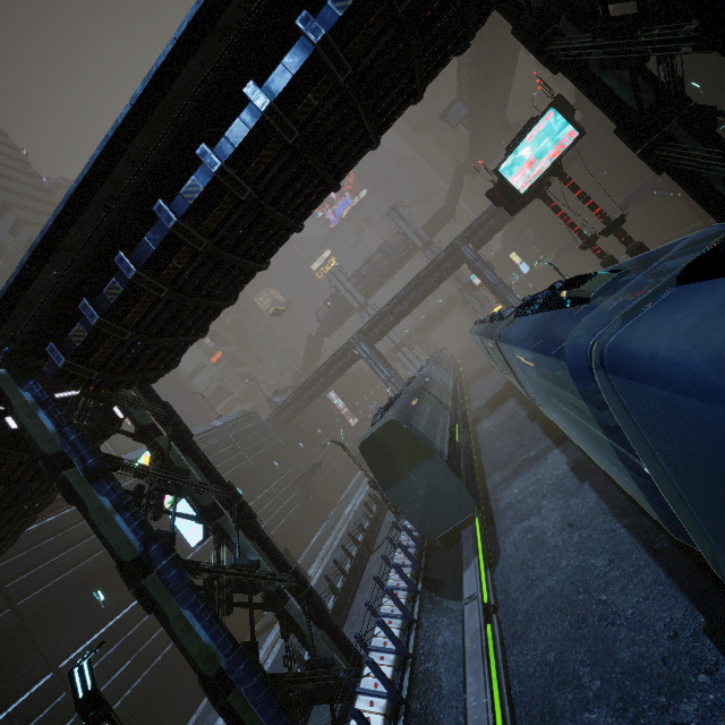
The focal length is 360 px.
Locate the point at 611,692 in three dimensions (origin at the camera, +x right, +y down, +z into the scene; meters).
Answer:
(4.54, 6.03, 6.62)

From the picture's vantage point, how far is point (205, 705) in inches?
682

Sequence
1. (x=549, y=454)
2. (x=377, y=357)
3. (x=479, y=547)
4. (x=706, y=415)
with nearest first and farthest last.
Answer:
(x=706, y=415) < (x=479, y=547) < (x=549, y=454) < (x=377, y=357)

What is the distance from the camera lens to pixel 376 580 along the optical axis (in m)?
12.1

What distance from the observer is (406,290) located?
35.2 metres

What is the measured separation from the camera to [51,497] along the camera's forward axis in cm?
1175

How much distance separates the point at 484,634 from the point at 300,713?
4820 millimetres

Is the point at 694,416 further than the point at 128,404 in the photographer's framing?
No

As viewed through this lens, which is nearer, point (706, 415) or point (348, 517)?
point (706, 415)

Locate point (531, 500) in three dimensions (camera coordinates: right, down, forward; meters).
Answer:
(6.51, 5.29, 13.94)

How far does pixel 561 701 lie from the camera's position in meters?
7.11

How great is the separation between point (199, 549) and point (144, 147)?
23.9m

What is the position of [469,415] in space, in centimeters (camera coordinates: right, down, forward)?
(997, 490, 3375)

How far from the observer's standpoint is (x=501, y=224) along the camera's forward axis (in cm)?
3334

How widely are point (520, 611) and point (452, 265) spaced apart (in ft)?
98.2

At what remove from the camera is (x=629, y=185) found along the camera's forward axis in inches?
1187

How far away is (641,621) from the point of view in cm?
728

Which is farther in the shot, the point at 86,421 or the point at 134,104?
the point at 86,421

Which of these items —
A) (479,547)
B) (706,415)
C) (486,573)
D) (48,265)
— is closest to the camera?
(706,415)

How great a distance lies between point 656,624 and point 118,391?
43.9 ft

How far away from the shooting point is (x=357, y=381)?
72.9 metres

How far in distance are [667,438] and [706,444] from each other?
311 mm

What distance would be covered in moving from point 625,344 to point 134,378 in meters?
9.99
